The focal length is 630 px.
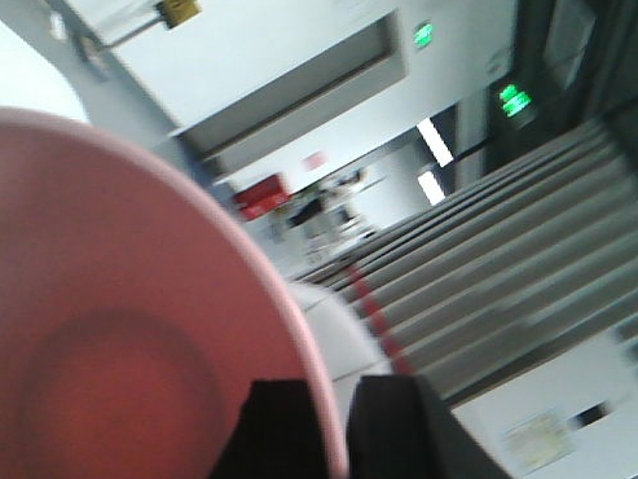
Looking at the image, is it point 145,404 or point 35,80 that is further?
point 35,80

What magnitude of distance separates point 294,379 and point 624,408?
267.9 cm

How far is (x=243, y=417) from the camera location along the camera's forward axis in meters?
0.100

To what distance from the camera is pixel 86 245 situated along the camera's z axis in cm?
13.8

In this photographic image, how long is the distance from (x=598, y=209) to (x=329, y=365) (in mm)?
2261

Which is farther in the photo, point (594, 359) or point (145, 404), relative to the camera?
point (594, 359)

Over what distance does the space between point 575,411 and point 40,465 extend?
2.614 m

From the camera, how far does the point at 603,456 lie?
7.873 feet

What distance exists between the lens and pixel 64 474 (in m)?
0.156

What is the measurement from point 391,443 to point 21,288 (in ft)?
0.317

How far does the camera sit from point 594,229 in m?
2.884

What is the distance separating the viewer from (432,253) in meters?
3.123

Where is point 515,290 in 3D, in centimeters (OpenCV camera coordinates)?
(91.5, 23.8, 292.7)

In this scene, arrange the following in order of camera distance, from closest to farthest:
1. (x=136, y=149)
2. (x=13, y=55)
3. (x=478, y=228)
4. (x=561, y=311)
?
(x=136, y=149) < (x=13, y=55) < (x=561, y=311) < (x=478, y=228)

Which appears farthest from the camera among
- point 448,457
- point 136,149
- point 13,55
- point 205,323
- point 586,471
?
point 586,471

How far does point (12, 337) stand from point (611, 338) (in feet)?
8.829

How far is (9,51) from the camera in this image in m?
0.645

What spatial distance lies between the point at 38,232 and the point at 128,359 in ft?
0.123

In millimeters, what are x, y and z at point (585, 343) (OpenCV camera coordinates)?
(1071, 419, 2527)

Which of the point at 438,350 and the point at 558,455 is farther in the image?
the point at 438,350

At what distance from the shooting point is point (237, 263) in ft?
0.398

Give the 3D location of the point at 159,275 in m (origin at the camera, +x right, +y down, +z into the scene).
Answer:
(-0.035, 0.008, 0.139)

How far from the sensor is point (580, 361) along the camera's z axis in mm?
2510
